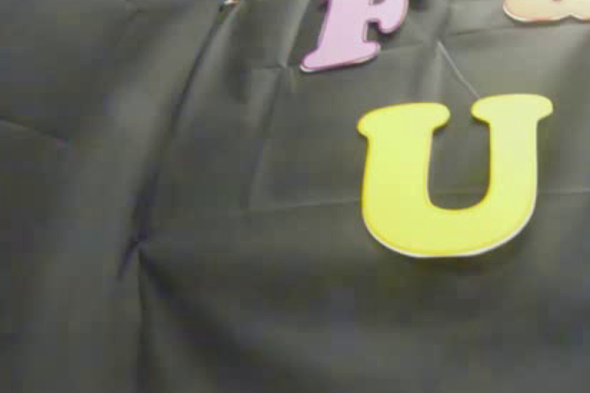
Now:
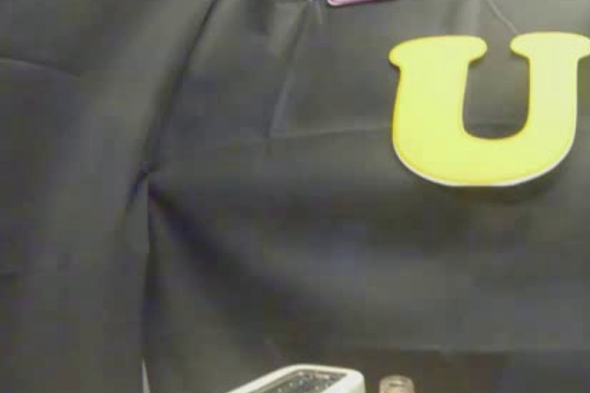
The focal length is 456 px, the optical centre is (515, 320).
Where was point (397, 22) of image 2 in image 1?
[366, 88]
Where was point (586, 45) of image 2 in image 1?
[544, 105]
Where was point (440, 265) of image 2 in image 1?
[413, 332]
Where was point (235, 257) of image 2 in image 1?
[221, 325]
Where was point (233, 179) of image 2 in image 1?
[217, 250]
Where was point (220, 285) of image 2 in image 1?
[209, 351]
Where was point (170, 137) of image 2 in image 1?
[158, 207]
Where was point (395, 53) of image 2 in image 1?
[363, 123]
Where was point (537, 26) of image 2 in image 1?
[497, 88]
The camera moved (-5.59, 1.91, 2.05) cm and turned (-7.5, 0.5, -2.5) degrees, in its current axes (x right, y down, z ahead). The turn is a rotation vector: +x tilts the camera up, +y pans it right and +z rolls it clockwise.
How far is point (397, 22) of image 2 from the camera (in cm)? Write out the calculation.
In image 1: (366, 88)
Lens distortion: too large to triangulate
Estimated depth ≈ 67.2 cm
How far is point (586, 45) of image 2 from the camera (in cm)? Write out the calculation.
In image 1: (544, 105)
Lens distortion: too large to triangulate
Estimated depth ≈ 67.4 cm
